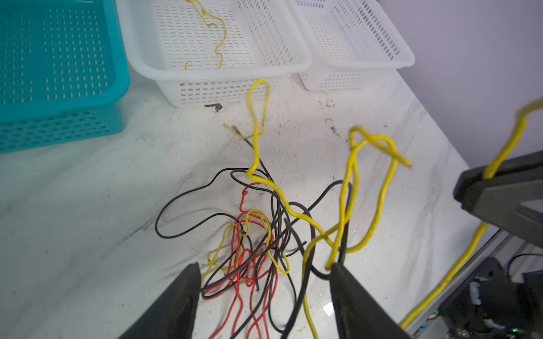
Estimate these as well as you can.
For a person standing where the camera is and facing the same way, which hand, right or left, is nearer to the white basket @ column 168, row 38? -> left
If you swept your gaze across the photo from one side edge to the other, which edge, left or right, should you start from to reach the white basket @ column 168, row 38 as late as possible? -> right
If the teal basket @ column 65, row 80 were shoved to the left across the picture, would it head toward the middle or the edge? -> the edge
